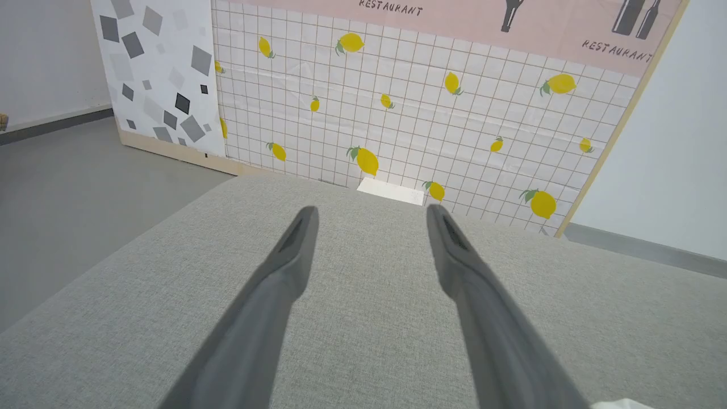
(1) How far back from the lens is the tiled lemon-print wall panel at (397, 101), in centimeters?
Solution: 85.0 cm
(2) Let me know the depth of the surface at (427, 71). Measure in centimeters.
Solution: 79.4 cm
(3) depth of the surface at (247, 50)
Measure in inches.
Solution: 34.8 in
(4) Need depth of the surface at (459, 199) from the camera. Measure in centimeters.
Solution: 94.7 cm
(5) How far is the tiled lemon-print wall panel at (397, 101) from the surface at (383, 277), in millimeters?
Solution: 678 mm
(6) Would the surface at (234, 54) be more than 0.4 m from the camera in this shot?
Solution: Yes
